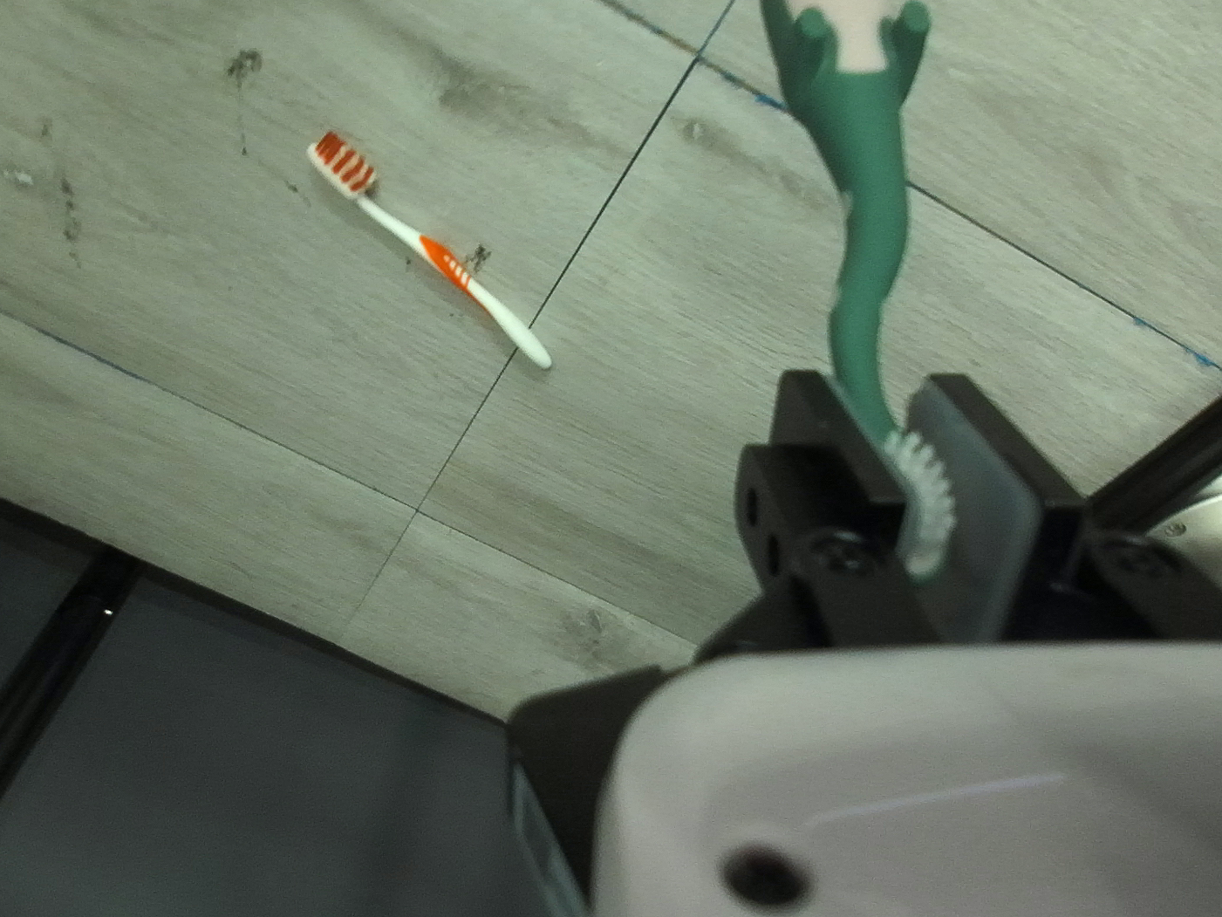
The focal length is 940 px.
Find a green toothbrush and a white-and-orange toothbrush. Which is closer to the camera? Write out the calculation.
Green toothbrush: pixel (843, 48), depth: about 13.7 cm
White-and-orange toothbrush: pixel (337, 159), depth: about 43.5 cm
Depths: 13.7 < 43.5
Closer: green toothbrush
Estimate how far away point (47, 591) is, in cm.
72.7
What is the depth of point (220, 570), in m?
0.650
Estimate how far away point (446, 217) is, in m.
0.454
